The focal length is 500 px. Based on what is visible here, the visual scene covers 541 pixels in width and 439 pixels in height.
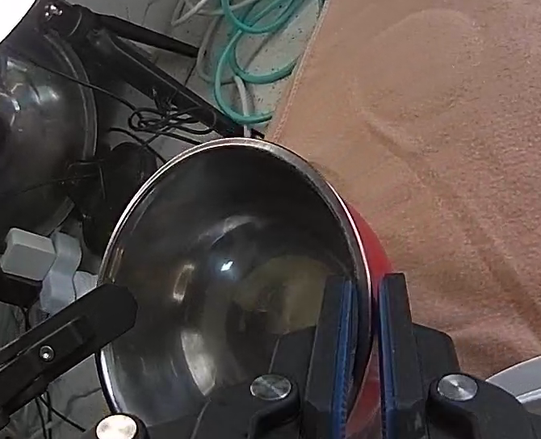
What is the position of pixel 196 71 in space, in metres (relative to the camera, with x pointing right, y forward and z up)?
(-0.080, 0.499, 0.150)

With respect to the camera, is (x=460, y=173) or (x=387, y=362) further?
(x=460, y=173)

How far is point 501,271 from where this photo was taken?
0.226 meters

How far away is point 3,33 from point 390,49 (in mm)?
283

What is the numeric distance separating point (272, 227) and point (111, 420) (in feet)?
0.370

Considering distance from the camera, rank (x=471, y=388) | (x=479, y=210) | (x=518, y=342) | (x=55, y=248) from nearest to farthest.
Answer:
(x=471, y=388) → (x=518, y=342) → (x=479, y=210) → (x=55, y=248)

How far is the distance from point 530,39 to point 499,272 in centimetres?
13.7

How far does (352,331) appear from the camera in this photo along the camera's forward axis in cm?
11.2

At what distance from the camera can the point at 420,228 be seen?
0.862ft

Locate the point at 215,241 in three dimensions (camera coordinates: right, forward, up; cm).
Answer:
(-2.1, 19.1, -0.9)

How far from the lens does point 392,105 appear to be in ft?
0.974

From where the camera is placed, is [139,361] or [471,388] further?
[139,361]

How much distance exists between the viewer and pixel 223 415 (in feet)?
0.258

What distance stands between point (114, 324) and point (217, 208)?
5.8 centimetres

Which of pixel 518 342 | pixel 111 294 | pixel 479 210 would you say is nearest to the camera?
pixel 111 294

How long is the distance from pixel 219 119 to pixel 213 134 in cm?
7.2

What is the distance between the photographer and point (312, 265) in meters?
0.175

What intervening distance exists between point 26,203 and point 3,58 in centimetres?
18.4

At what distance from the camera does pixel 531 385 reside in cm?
17.9

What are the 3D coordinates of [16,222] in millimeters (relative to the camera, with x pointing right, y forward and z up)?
(-317, 565, -12)

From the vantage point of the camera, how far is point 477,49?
267 mm

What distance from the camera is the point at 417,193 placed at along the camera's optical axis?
0.269 m

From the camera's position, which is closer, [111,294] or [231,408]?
[231,408]
